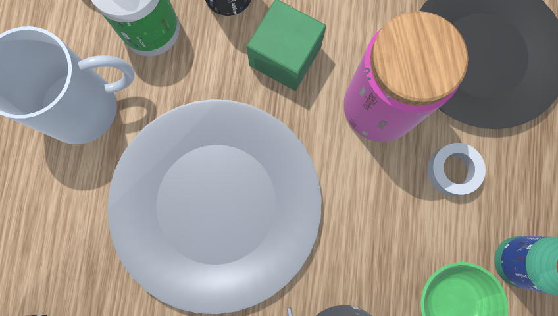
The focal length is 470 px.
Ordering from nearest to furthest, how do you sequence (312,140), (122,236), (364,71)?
(364,71)
(122,236)
(312,140)

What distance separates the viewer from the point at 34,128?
0.42 meters

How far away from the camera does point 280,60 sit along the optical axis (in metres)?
0.45

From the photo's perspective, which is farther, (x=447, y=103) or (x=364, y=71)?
(x=447, y=103)

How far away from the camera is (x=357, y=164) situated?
49.3 cm

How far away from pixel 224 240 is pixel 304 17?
23.6 cm

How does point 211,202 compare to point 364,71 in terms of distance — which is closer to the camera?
point 364,71

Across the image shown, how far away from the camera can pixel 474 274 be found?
46.1 centimetres

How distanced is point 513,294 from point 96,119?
17.77 inches

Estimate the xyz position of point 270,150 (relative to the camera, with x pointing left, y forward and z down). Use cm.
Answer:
(0.9, 48.5, -0.8)

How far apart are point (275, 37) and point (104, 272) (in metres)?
0.29

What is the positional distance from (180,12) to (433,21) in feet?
0.93

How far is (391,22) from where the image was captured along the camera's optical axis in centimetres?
36.3

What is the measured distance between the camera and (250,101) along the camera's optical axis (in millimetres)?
504

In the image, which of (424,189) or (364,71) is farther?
(424,189)

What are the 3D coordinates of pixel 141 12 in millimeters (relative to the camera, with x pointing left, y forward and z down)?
(123, 423, -131)

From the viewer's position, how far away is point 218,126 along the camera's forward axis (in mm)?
488

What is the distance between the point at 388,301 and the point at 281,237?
125mm

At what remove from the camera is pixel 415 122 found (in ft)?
1.35

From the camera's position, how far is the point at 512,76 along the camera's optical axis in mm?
505

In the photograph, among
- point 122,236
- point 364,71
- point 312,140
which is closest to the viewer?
point 364,71

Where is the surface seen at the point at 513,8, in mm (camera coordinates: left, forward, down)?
(-256, 512, -162)

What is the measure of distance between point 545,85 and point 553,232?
153mm
